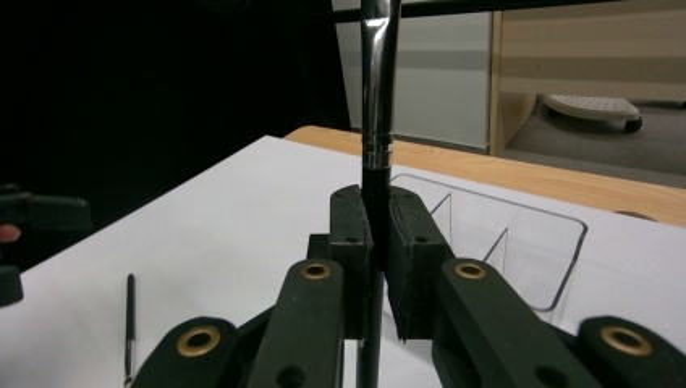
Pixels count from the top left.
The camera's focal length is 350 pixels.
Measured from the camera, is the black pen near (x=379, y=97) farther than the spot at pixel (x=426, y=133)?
no

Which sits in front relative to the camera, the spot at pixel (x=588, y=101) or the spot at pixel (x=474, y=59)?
the spot at pixel (x=474, y=59)

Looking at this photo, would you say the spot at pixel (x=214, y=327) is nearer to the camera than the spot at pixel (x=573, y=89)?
yes

